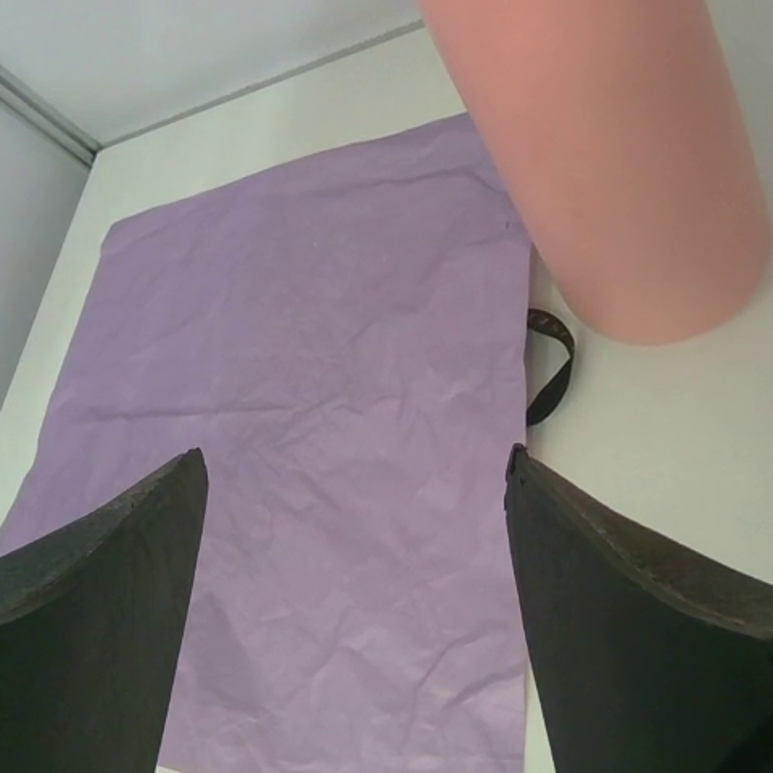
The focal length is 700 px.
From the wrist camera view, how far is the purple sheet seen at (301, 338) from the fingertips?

The fingertips are 44.0 cm from the purple sheet.

